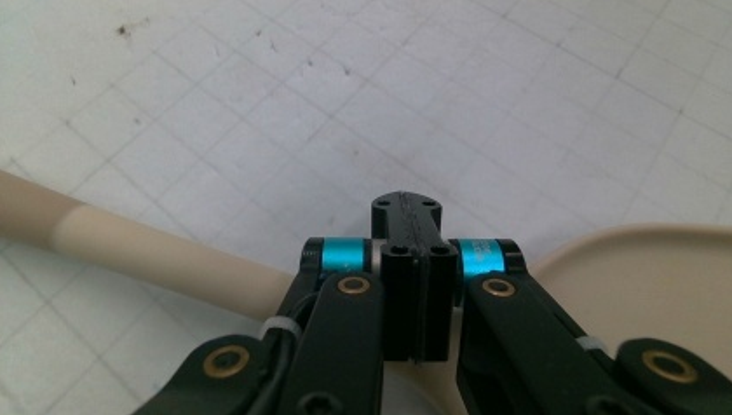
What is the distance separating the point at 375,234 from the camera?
0.310 ft

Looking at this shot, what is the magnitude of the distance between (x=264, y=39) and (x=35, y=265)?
0.352ft

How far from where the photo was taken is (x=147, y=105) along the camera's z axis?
13.4 cm

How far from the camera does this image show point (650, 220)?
119 mm

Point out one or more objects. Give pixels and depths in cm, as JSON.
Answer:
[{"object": "spatula", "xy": [161, 251], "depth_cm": 10.6}, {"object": "gridded mat", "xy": [258, 84], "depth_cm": 13.8}]

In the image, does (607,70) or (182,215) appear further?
(607,70)

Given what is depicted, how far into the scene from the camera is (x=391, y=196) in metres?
0.097

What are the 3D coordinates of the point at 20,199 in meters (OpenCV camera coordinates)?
(-0.100, -0.002, 0.108)

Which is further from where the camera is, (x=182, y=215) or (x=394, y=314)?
(x=182, y=215)

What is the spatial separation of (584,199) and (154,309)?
0.447 ft

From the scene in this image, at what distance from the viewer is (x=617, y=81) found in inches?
5.47

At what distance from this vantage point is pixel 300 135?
5.11 inches

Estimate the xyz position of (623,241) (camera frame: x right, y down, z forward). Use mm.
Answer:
(79, 10, 116)

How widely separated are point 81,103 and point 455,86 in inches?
5.32

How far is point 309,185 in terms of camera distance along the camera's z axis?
0.123 m

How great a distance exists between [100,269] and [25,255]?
0.080 ft

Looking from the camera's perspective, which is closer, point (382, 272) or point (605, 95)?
point (382, 272)

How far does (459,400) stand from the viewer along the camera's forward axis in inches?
3.35
